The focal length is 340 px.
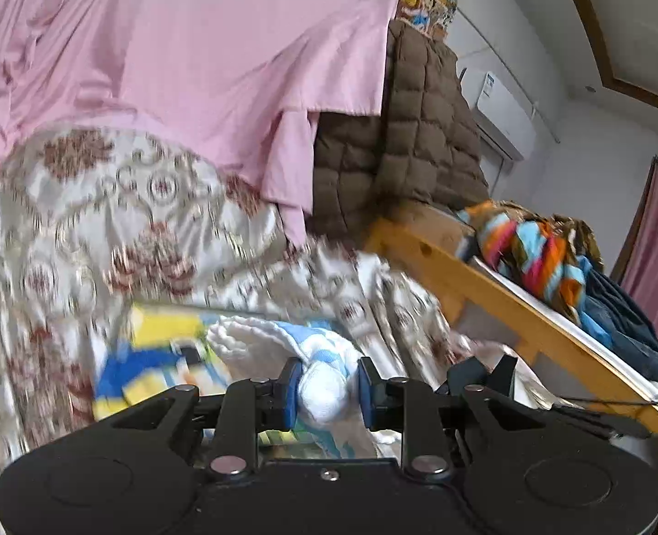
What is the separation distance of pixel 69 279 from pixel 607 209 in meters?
3.062

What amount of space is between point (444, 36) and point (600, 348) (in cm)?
143.1

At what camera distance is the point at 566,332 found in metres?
0.480

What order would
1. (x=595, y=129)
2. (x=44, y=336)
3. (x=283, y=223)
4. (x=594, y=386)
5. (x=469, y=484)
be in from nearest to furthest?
(x=469, y=484) < (x=44, y=336) < (x=594, y=386) < (x=283, y=223) < (x=595, y=129)

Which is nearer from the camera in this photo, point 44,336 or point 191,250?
point 44,336

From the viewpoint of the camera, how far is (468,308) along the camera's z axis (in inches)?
24.97

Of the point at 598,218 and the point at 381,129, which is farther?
the point at 598,218

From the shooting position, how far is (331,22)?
814 millimetres

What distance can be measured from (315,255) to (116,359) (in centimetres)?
49.6

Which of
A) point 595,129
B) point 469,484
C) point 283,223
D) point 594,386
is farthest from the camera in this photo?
point 595,129

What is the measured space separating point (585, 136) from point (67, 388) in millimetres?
3318

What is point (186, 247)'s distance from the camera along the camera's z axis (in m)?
0.536

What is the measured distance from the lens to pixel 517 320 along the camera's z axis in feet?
1.795

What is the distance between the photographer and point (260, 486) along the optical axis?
54 millimetres

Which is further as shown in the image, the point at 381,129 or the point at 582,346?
the point at 381,129

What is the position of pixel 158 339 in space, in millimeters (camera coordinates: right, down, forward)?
(-229, 94, 414)

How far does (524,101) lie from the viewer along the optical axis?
1.818 metres

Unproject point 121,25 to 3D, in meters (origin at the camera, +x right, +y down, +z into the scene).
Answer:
(-0.526, -0.625, 0.589)

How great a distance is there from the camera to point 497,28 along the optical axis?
1.394 metres

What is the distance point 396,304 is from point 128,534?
1.880ft

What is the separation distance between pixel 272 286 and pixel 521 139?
5.987 feet

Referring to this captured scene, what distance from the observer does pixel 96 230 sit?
1.412 feet

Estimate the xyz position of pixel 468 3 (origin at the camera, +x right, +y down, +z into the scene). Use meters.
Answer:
(0.680, -1.317, 1.220)
